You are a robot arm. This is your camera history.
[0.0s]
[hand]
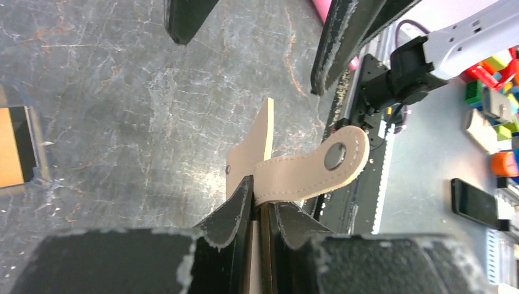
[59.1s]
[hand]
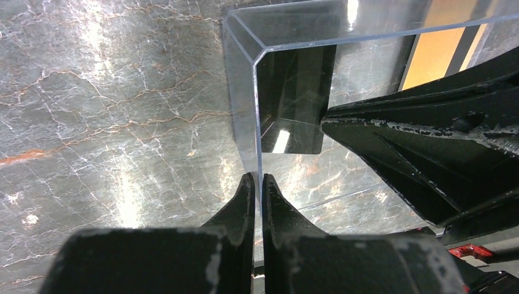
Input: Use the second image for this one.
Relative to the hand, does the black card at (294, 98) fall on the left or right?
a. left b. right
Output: b. right
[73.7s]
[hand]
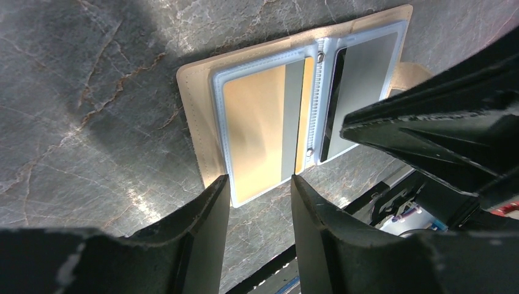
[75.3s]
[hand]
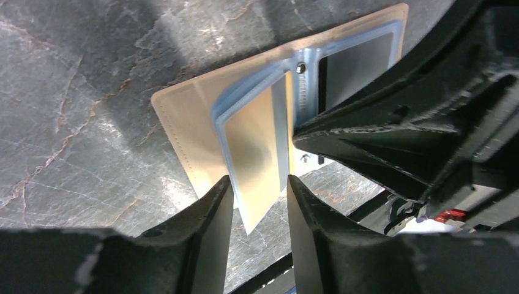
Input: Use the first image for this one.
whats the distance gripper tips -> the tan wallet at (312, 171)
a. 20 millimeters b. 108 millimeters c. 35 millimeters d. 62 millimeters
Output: d. 62 millimeters
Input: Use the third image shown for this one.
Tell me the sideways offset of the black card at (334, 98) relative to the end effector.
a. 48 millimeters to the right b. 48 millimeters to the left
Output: a. 48 millimeters to the right
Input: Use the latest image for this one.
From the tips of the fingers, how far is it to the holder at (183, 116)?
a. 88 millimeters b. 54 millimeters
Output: b. 54 millimeters
